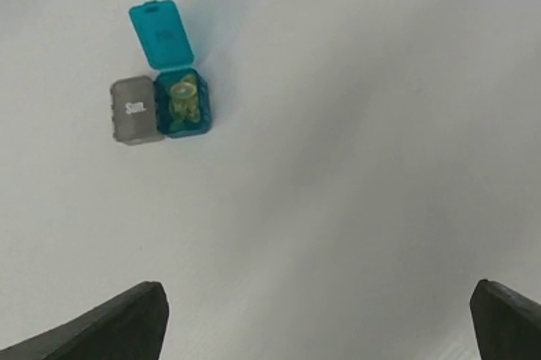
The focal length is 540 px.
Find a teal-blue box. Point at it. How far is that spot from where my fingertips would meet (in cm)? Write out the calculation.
Where the fingertips would meet: pixel (318, 292), depth ≈ 14.9 cm
Teal-blue box: pixel (184, 113), depth ≈ 32.3 cm
Ahead = object depth − fingertip depth = 32.3 − 14.9 = 17.4 cm
Right of the fingertips ≈ -8.2 cm
Down from the fingertips ≈ -8.9 cm
Distance = √(ahead² + right² + down²) = √(17.4² + (-8.2)² + (-8.9)²) = 21.2 cm
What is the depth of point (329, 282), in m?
0.320
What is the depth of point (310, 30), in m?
0.334
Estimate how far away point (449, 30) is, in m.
0.322
